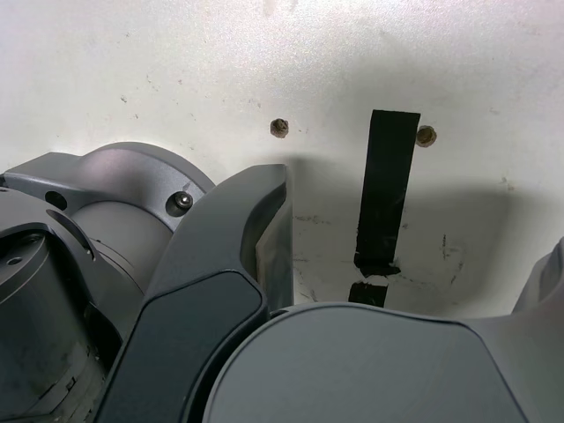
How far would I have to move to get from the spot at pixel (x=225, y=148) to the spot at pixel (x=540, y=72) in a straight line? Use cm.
13.0

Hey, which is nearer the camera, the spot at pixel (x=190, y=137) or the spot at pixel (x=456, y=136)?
spot at pixel (x=456, y=136)

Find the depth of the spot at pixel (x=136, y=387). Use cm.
5.7

